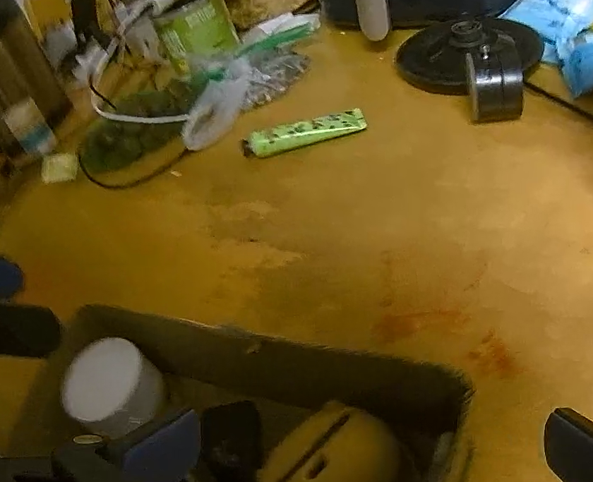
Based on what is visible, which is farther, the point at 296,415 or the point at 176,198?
the point at 176,198

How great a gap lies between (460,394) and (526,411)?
6.9 cm

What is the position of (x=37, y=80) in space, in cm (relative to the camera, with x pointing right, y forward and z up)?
(-40.4, 72.3, 24.9)

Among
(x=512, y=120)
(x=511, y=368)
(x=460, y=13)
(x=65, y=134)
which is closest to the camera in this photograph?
(x=511, y=368)

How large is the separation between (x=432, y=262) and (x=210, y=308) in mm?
158

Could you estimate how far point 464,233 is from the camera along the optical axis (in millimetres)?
340

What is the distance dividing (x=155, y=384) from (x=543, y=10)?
511 millimetres

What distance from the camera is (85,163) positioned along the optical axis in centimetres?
57.8

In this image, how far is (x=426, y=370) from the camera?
0.682 ft

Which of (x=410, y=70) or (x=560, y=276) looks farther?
(x=410, y=70)

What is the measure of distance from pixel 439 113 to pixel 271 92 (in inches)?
7.64

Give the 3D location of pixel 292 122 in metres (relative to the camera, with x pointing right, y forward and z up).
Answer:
(-0.005, 0.507, 0.115)

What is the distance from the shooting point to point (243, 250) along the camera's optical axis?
402mm

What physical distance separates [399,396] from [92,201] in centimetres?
43.0

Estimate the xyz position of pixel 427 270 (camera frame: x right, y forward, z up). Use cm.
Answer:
(8.3, 33.1, -1.9)

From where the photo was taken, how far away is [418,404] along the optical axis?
0.23m

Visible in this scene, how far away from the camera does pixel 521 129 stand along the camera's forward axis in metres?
0.40

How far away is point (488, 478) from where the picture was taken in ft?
0.75

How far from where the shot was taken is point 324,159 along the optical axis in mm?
447

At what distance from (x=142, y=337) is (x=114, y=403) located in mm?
61

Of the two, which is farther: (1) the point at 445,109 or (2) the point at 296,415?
(1) the point at 445,109

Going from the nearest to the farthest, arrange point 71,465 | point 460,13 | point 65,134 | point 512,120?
point 71,465 → point 512,120 → point 460,13 → point 65,134

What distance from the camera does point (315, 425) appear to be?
0.751 ft
